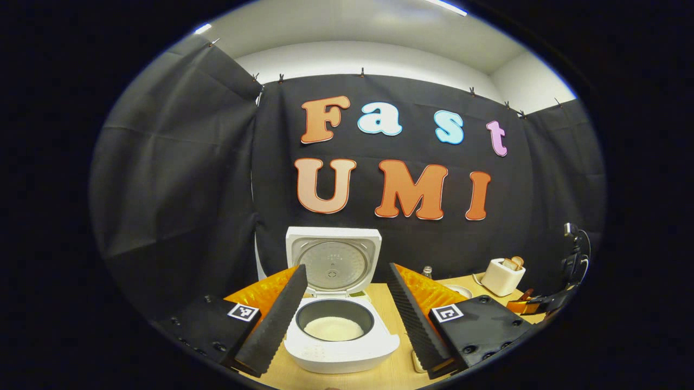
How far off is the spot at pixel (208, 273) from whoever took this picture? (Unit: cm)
about 50.0 cm
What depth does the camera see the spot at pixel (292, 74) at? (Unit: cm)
about 88.3 cm
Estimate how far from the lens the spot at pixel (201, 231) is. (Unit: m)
about 0.519 m
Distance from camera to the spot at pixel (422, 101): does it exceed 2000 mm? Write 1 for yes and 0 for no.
0
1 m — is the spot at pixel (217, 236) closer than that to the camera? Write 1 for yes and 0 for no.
1
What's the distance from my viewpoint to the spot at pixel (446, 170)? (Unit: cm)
about 80.4 cm
